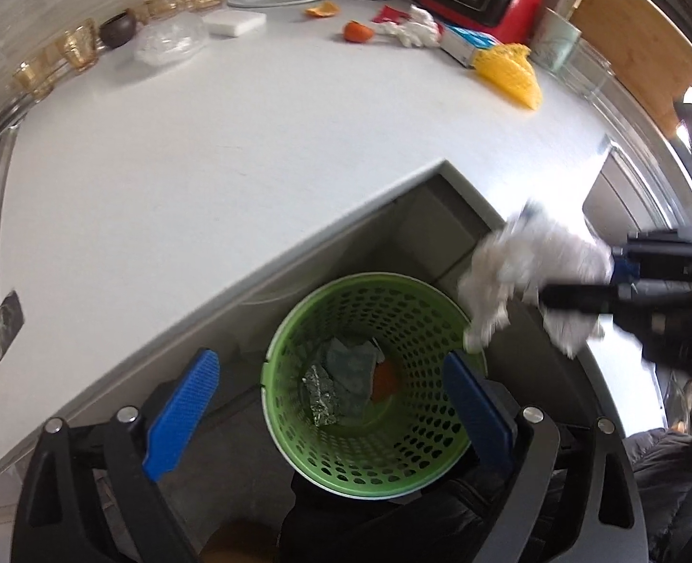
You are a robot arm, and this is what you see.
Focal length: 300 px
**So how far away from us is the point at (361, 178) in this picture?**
roughly 206 mm

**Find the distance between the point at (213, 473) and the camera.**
roughly 800 mm

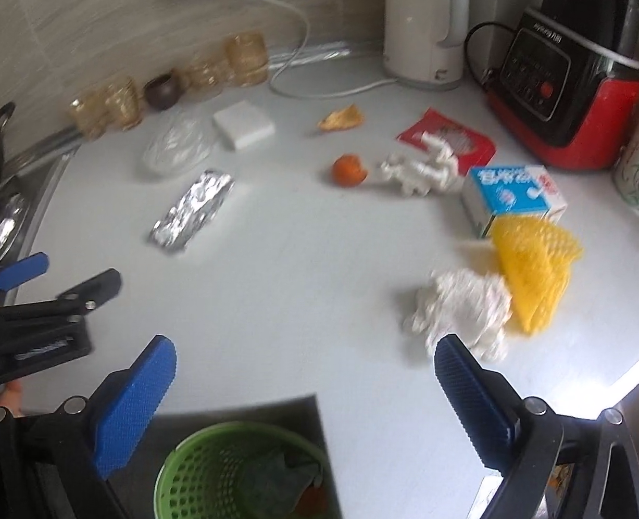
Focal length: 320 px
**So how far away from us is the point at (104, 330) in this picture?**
roughly 278 mm

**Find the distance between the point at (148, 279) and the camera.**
roughly 309 mm

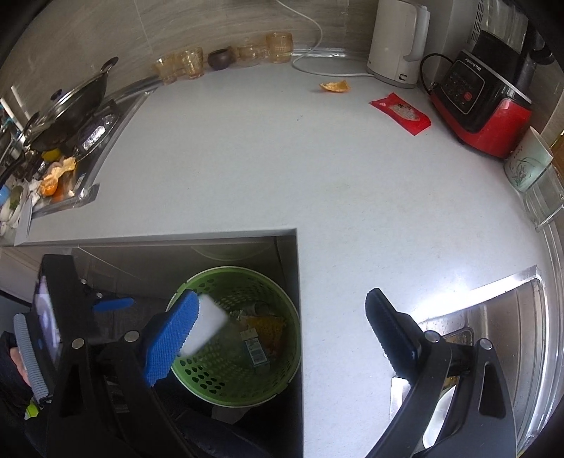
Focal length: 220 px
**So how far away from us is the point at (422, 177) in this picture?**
roughly 271 mm

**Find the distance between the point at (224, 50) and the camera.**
roughly 456 mm

